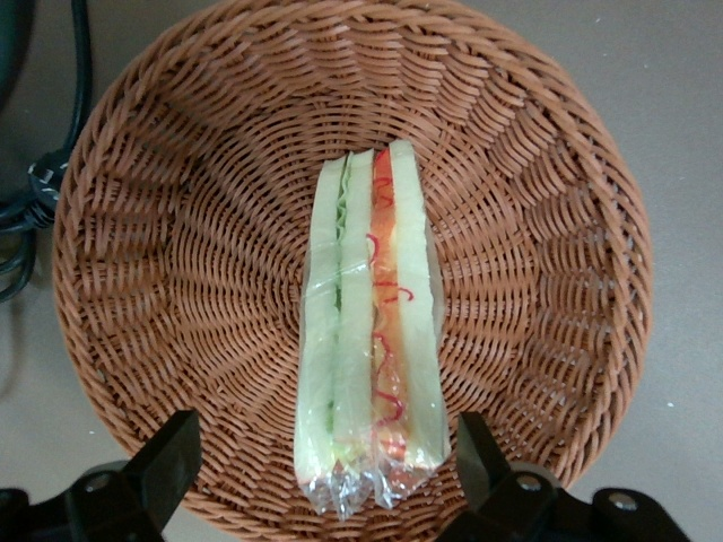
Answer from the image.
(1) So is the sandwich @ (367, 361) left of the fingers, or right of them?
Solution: right
